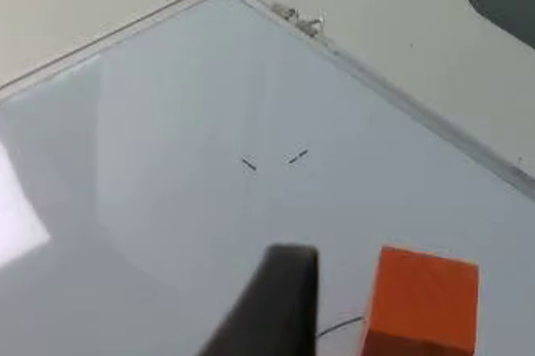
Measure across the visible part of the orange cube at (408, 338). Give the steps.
Physical span ≈ 4.9 cm
Edge pixels: (366, 328), (474, 355)
Span in the image = √((474 - 366)² + (355 - 328)²) = 111 px
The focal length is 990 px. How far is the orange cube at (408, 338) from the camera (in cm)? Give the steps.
Depth = focal length · physical span / span in the image = 990 · 4.9 / 111 = 43.7 cm
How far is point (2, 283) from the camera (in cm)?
55.1
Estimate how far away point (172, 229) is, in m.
0.597
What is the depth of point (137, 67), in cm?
70.5
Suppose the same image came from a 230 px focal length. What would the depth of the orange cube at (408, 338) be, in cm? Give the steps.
Depth = focal length · physical span / span in the image = 230 · 4.9 / 111 = 10.2 cm
